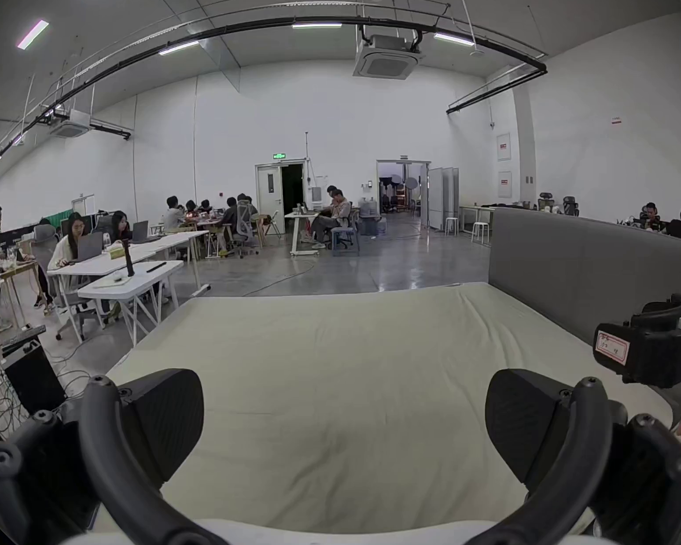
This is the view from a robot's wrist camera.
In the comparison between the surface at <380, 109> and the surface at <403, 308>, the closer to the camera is the surface at <403, 308>.
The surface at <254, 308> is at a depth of 1.33 m.
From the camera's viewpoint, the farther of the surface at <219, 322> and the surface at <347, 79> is the surface at <347, 79>.
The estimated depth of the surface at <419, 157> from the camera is 6.73 m.
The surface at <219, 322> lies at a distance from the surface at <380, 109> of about 7.34 m.
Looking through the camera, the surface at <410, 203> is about 8.01 m away.
